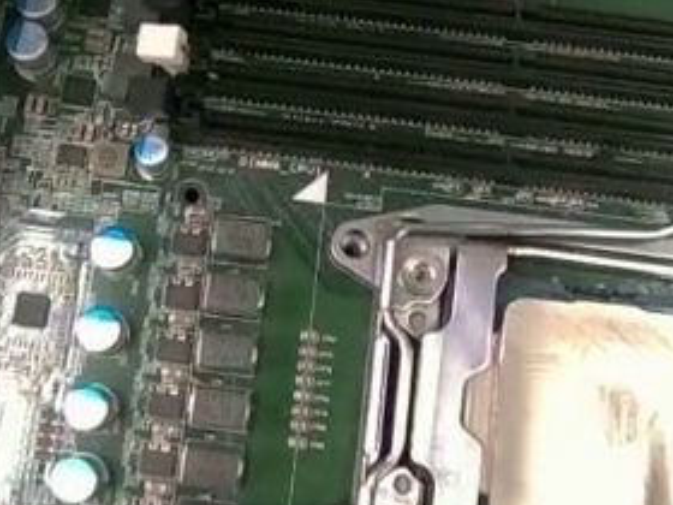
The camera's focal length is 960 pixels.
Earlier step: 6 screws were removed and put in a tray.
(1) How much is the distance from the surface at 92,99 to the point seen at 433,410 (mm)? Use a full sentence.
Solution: The surface at 92,99 and the point seen at 433,410 sit about 87 millimeters from each other.
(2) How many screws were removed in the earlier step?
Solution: 6 screws were removed.
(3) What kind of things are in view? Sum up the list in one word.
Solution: Electronics
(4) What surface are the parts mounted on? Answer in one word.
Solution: Motherboard
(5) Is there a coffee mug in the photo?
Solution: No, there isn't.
